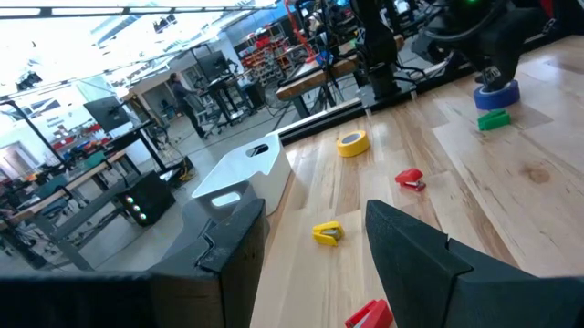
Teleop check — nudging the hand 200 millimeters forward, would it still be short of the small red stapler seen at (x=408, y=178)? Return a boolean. true
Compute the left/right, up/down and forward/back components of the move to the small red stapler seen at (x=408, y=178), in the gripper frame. right by 144 millimeters, then down by 96 millimeters, then forward by 277 millimeters
